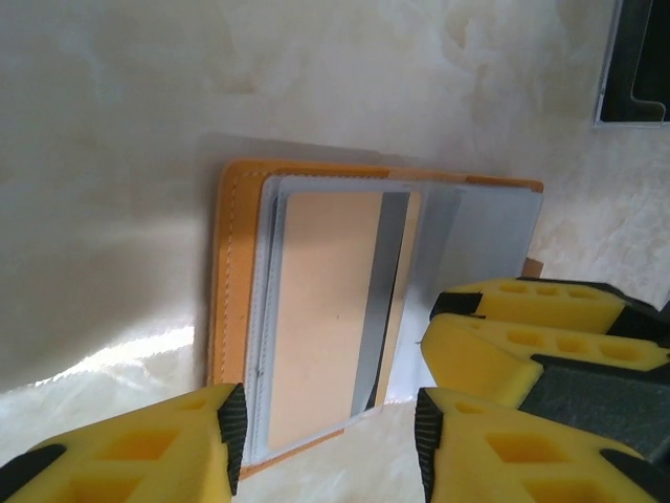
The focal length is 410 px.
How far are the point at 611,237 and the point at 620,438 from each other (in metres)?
0.266

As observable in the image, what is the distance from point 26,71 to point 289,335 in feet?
0.285

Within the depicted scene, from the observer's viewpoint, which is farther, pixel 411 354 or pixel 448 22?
pixel 411 354

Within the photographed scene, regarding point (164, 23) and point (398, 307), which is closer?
point (164, 23)

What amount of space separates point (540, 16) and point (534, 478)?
0.182 metres

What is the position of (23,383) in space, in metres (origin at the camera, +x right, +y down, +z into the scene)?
(-0.069, 0.029, 0.092)

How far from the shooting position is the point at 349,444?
7.12 inches

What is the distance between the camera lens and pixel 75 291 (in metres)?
0.092

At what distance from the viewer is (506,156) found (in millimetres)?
186

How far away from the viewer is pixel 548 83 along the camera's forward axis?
18.9cm

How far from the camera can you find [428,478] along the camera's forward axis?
0.084m

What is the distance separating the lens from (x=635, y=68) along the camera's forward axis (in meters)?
0.211

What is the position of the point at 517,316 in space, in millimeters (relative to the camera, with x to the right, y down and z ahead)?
(68, 22, 147)

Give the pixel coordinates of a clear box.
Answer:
(637,63)

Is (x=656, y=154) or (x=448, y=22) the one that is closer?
(x=448, y=22)

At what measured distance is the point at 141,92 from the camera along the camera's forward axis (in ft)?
0.289

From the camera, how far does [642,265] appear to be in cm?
40.3

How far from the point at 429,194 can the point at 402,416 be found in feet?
0.381
